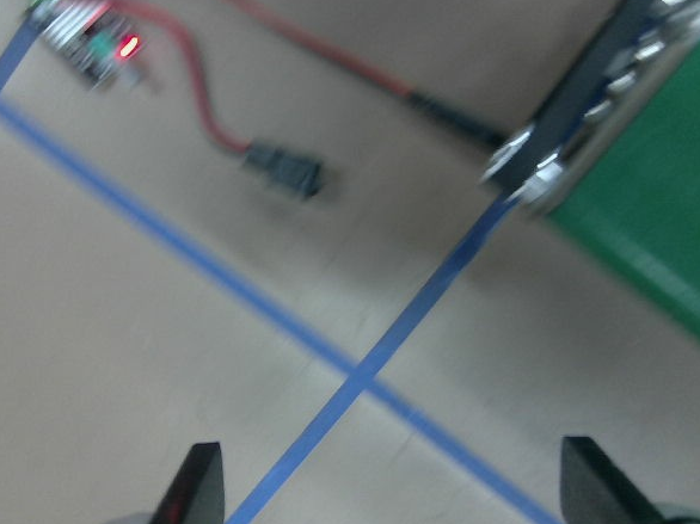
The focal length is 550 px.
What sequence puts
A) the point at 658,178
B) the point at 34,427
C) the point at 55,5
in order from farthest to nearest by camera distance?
1. the point at 34,427
2. the point at 55,5
3. the point at 658,178

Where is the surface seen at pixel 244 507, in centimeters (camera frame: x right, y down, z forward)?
(-5.6, 13.1, 29.7)

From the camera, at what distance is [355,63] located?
0.885 feet

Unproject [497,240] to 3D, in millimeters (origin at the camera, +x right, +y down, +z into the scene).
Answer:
(73, -11, 276)

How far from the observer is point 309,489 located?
294 millimetres

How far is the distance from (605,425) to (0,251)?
325 millimetres

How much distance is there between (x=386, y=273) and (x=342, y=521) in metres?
0.134

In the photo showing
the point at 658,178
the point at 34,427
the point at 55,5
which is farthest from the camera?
the point at 34,427

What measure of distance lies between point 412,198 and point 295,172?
0.059 metres

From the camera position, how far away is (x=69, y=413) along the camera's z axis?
296mm

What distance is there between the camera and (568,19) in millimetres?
263

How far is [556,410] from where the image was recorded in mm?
284

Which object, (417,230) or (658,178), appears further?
(417,230)

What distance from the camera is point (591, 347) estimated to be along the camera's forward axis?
0.279 meters

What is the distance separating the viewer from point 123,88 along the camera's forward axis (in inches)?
10.86

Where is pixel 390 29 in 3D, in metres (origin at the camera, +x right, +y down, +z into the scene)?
(0.019, -0.113, 0.267)

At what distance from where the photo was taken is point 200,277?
285 millimetres

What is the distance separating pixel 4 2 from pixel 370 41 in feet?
0.611

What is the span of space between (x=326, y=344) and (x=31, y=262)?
16.0cm

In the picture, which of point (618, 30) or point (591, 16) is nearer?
point (618, 30)

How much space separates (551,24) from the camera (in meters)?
0.264

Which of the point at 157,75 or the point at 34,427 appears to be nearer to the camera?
the point at 157,75

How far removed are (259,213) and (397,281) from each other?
78mm
